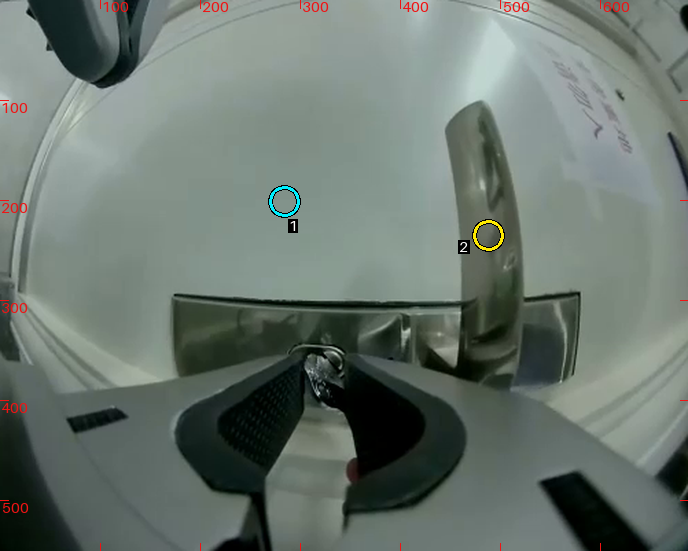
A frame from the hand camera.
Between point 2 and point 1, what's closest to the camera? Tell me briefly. Point 2 is nearer the lens.
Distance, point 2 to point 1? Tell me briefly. My estimate is 12.7 cm.
